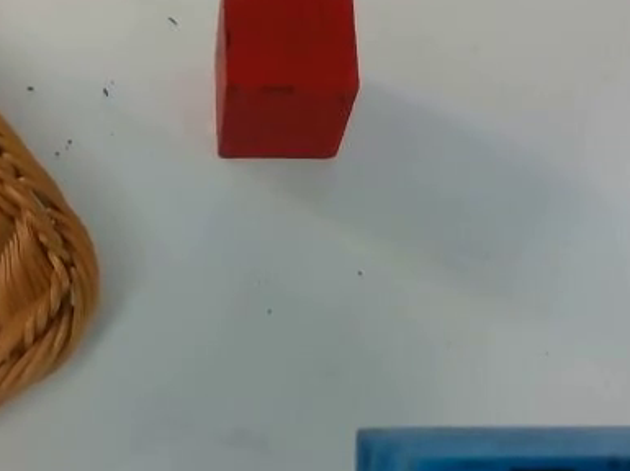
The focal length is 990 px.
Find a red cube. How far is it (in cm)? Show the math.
Location: (283, 64)
Opposite edges: (217, 66), (357, 68)
Span in the image = √((357 - 217)² + (68 - 66)²) = 140 px
True span ≈ 5.2 cm
Depth = focal length × true span / span in the image = 990 × 5.2 / 140 = 36.8 cm
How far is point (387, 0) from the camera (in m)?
0.438
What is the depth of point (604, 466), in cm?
10.3
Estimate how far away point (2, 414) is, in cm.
35.9
